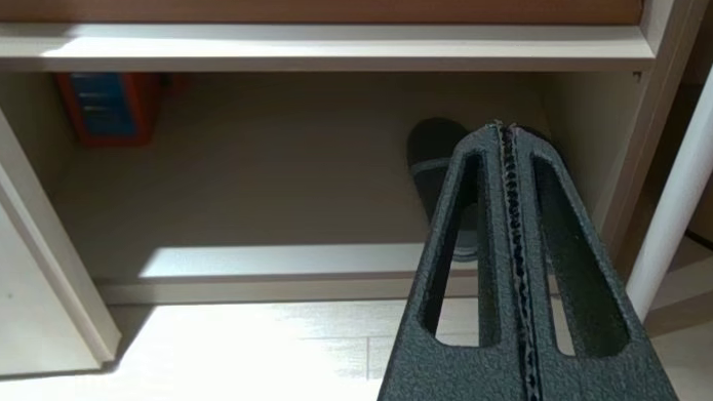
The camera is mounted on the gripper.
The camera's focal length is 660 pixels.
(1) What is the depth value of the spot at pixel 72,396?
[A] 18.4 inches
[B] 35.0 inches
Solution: [B] 35.0 inches
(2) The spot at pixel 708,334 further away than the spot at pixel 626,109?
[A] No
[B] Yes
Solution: [B] Yes
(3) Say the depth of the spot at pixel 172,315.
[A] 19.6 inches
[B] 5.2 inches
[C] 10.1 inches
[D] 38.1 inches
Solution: [D] 38.1 inches
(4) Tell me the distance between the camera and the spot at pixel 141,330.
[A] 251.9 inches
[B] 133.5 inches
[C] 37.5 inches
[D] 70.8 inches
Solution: [C] 37.5 inches
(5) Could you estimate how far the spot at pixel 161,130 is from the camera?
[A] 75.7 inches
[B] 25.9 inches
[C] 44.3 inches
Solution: [C] 44.3 inches
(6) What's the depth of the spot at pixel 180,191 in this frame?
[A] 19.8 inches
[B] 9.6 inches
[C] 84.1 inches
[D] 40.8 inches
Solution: [D] 40.8 inches
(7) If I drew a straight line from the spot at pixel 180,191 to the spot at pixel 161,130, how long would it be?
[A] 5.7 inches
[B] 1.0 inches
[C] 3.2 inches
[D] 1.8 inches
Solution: [A] 5.7 inches
